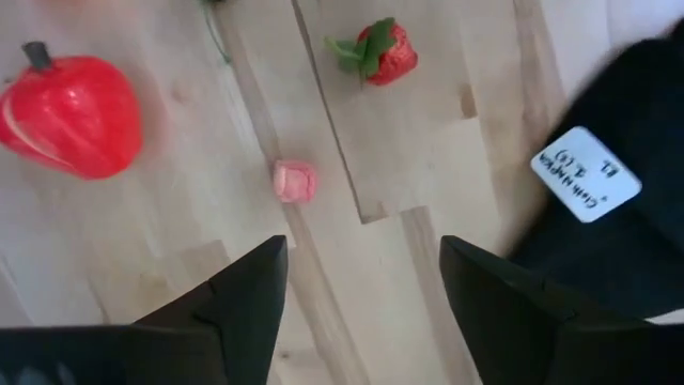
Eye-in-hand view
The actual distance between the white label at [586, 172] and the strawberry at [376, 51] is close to 0.142 meters.
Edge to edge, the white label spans 0.051 meters.
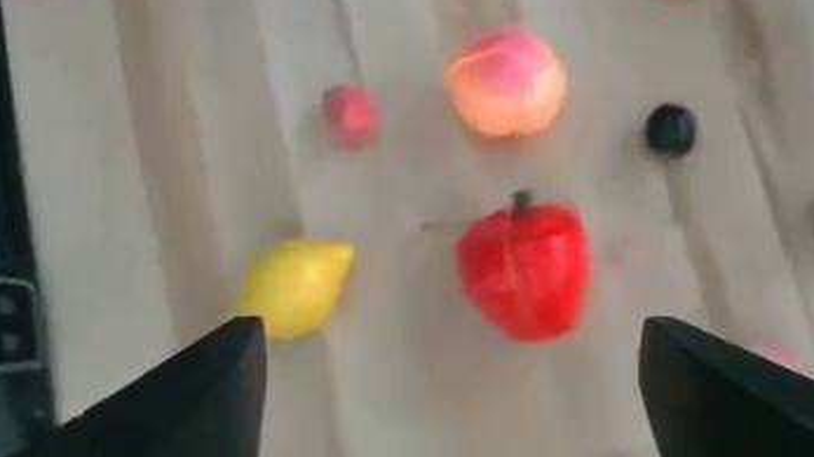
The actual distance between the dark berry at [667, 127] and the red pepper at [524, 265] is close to 0.100 meters.
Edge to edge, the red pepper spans 0.057 meters.
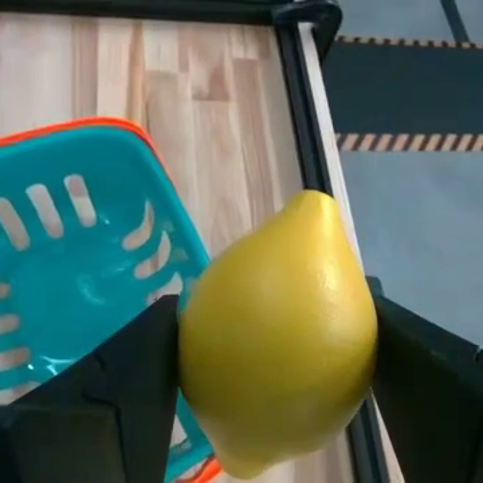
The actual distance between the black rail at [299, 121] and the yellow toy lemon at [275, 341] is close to 0.368 meters.
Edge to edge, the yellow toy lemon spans 0.043 meters.
